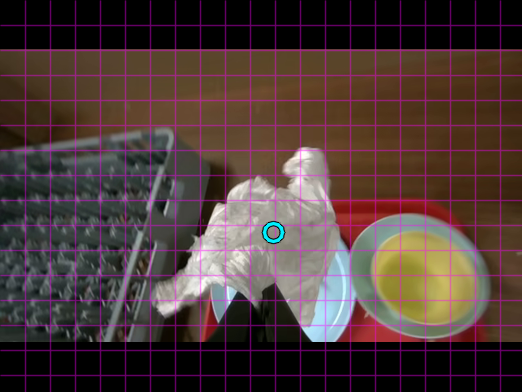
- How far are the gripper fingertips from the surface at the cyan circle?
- About 3 centimeters from the surface at the cyan circle.
